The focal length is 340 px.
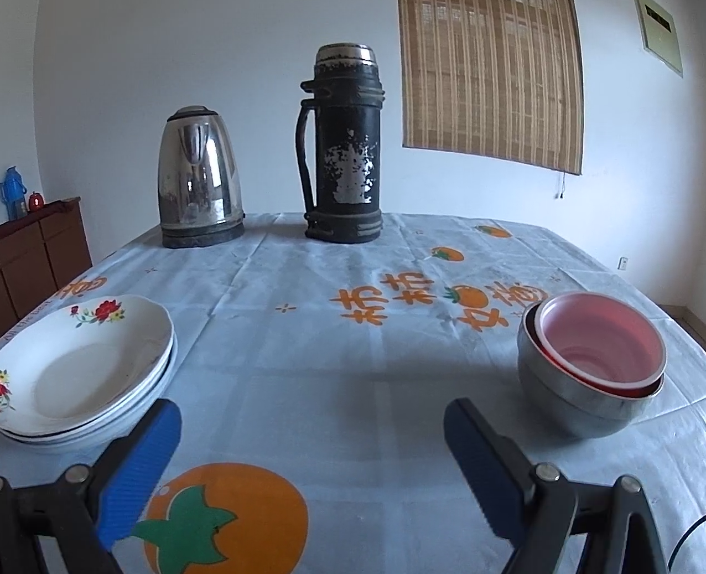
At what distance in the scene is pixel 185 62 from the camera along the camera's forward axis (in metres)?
1.439

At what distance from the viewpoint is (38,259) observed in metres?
1.396

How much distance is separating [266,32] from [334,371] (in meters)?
1.887

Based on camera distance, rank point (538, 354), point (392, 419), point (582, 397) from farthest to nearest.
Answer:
point (392, 419)
point (538, 354)
point (582, 397)

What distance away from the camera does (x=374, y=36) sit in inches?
56.56

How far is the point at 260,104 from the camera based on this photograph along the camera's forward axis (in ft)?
5.199

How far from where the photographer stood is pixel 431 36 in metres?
1.459

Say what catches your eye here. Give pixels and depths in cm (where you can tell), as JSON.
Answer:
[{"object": "black thermos", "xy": [343, 145], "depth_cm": 48.9}, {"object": "steel bowl", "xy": [575, 406], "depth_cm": 16.5}, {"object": "pink-and-white bowl", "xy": [603, 347]}, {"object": "steel kettle", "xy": [199, 184], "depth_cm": 50.9}]

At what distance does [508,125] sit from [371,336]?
6.188 feet

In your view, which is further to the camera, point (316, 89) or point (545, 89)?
point (545, 89)

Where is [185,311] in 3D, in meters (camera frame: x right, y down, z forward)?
(-0.179, 0.025, 0.331)

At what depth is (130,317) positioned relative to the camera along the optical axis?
0.249 meters

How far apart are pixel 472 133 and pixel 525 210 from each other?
0.557 m

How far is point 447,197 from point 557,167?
78.5cm

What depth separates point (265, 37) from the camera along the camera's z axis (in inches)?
55.68

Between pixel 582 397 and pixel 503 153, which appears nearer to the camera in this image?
pixel 582 397

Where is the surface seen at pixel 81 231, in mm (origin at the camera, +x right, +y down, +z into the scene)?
(-1899, -438, 1805)

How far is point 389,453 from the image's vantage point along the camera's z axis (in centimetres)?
18.8
